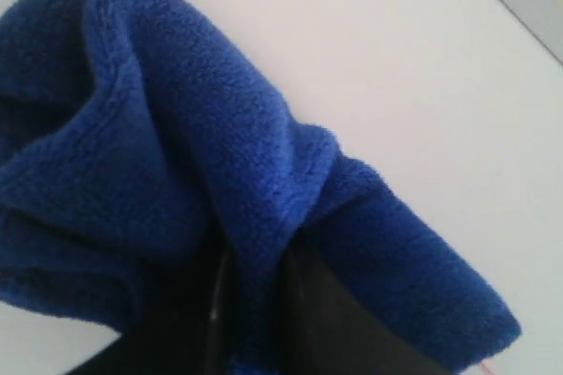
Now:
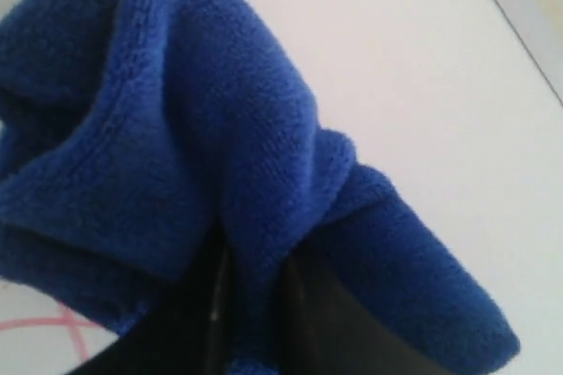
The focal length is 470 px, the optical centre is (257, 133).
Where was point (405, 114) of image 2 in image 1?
[540, 255]
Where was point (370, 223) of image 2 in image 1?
moved
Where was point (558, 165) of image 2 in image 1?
out of view
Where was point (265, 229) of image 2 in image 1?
moved
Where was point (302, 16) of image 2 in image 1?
[425, 164]
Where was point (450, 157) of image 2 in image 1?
out of view
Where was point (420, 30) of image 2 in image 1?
[546, 170]
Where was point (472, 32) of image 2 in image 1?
out of view
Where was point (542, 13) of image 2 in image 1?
out of view
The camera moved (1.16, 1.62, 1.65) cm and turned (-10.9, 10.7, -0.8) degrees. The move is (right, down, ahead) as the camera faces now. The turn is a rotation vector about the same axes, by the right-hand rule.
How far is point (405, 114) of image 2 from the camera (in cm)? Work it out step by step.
Same point in image 1: (540, 255)
Lens distortion: small
Without the rotation = (540, 255) rotated by (10.9, -10.7, 0.8) degrees = (424, 159)
Parallax in y = 159 - 114 = 45 px
Pixels from centre = 159 - 133 = 26 px
Depth = (focal length * move down - pixels from centre * move ahead) / parallax = (470 * 1.62 - 26 * 1.65) / 45 = (761.4 - 42.9) / 45 = 718.5 / 45 = 16.0 cm
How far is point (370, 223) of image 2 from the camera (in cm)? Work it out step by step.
Same point in image 1: it moved, so can't triangulate
Depth by eye: about 10.2 cm
